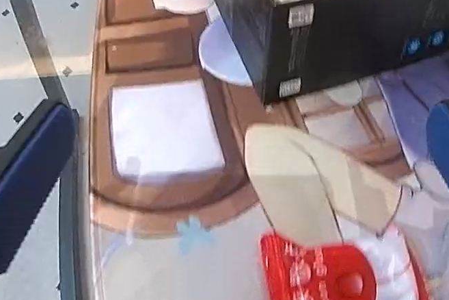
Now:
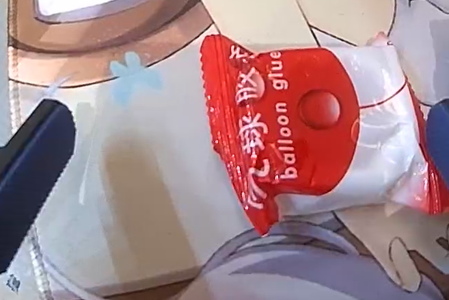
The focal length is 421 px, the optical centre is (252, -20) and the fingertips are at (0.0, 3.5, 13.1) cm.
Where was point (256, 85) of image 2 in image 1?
[305, 272]
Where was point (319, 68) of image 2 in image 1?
[349, 258]
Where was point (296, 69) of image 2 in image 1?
[333, 260]
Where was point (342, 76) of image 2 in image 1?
[365, 262]
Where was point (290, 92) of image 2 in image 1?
[329, 275]
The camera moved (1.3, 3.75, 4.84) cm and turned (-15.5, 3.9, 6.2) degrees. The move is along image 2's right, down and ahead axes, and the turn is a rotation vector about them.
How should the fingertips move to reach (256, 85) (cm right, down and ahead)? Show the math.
In image 1: (305, 272)
Lens distortion: too large to triangulate
Depth: about 11.1 cm
Right of the camera = (x - centre x) * depth / focal length = (256 - 252) * 11.1 / 421 = 0.1 cm
Down from the camera = (y - centre y) * depth / focal length = (85 - (-20)) * 11.1 / 421 = 2.8 cm
From the fingertips = (right, down, depth) - fingertips = (0.1, 2.8, 11.1) - (0.0, 3.5, 13.1) = (0.1, -0.7, -2.0) cm
Between the fingers? maybe
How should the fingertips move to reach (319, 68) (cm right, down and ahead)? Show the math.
In image 1: (349, 258)
Lens distortion: too large to triangulate
Depth: about 11.5 cm
Right of the camera = (x - centre x) * depth / focal length = (319 - 252) * 11.5 / 421 = 1.8 cm
Down from the camera = (y - centre y) * depth / focal length = (68 - (-20)) * 11.5 / 421 = 2.4 cm
From the fingertips = (right, down, depth) - fingertips = (1.8, 2.4, 11.5) - (0.0, 3.5, 13.1) = (1.8, -1.1, -1.6) cm
Between the fingers? maybe
